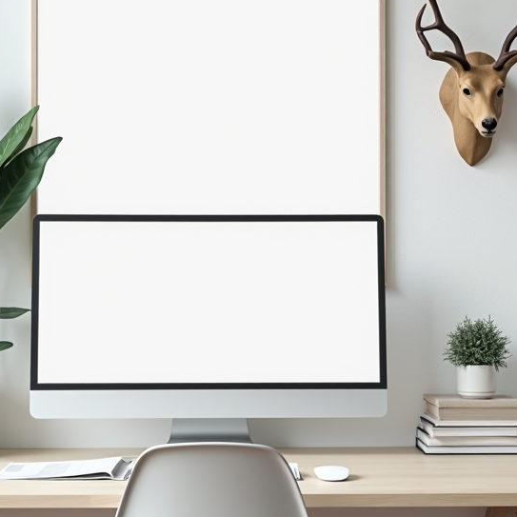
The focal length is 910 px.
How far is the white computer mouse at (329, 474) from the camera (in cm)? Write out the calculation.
Edges: (314, 473), (349, 473)
True span ≈ 7.1 cm
Span in pixels = 349 − 314 = 35 px
Distance from the camera = focal length × true span ÷ span in pixels = 910 × 7.1 ÷ 35 = 184.6 cm
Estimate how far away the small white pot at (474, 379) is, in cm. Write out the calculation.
Edges: (457, 381), (496, 381)
True span ≈ 9.0 cm
Span in pixels = 496 − 457 = 39 px
Distance from the camera = focal length × true span ÷ span in pixels = 910 × 9.0 ÷ 39 = 210.0 cm
